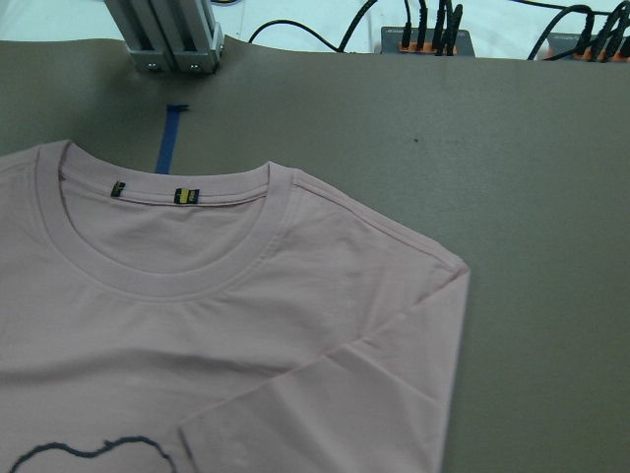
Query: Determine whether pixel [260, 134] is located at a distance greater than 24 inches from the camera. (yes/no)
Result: No.
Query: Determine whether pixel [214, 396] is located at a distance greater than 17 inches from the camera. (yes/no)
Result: No.
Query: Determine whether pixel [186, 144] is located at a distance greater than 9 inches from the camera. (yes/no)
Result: Yes.
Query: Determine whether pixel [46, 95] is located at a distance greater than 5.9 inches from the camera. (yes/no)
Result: Yes.
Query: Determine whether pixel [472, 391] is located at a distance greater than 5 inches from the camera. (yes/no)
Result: Yes.
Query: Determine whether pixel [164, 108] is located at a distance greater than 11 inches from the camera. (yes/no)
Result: Yes.
